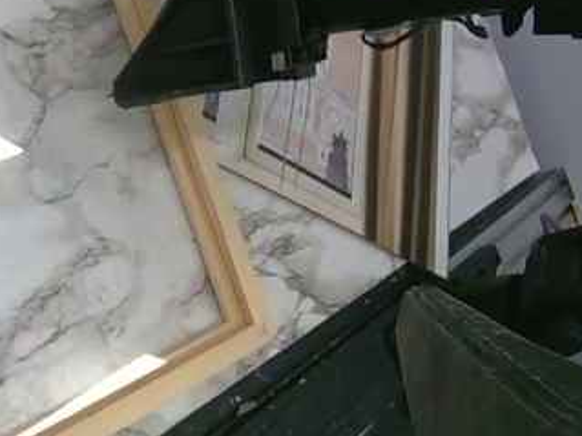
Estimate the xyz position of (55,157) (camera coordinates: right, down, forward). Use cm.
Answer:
(-13.2, -3.4, 39.1)

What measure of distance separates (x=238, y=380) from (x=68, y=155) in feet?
0.582

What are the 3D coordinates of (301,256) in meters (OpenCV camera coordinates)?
(0.007, 0.028, 0.522)

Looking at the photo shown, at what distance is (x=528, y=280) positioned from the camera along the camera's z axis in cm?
56.3

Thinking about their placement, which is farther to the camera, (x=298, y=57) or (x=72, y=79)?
(x=72, y=79)

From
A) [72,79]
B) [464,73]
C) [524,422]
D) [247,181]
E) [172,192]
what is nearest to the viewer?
[524,422]

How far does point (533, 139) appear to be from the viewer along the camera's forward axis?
0.859 m

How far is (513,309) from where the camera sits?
578 millimetres

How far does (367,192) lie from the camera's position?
58.7 centimetres

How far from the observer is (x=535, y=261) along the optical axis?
1.860 feet

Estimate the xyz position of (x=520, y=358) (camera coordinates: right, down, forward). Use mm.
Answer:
(33, 20, 106)

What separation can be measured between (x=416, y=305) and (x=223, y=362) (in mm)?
323

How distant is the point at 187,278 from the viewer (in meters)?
0.442

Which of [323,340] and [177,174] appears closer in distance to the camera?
[177,174]

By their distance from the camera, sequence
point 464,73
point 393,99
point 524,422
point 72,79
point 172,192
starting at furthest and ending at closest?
point 464,73 > point 393,99 > point 172,192 > point 72,79 > point 524,422

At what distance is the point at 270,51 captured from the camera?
360 millimetres

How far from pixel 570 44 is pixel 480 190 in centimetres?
20.7

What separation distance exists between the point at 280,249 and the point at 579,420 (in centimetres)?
42.5

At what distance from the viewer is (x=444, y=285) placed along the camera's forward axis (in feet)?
2.103

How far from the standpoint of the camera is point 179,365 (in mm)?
425

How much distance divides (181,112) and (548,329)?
0.310 m

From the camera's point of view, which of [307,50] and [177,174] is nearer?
[307,50]

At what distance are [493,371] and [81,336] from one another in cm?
31.6
